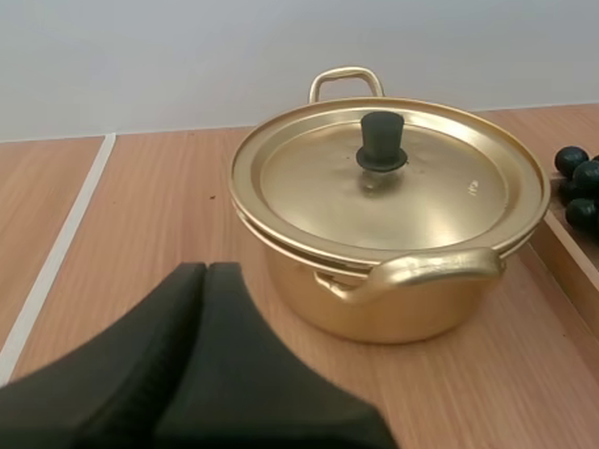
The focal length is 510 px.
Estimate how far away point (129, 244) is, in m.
0.355
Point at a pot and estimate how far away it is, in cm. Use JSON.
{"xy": [390, 206], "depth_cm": 25.4}
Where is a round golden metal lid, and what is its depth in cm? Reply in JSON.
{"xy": [469, 189], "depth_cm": 26.2}
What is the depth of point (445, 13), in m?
0.448
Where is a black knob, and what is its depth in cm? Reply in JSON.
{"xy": [381, 154], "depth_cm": 27.3}
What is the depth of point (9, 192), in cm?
42.5
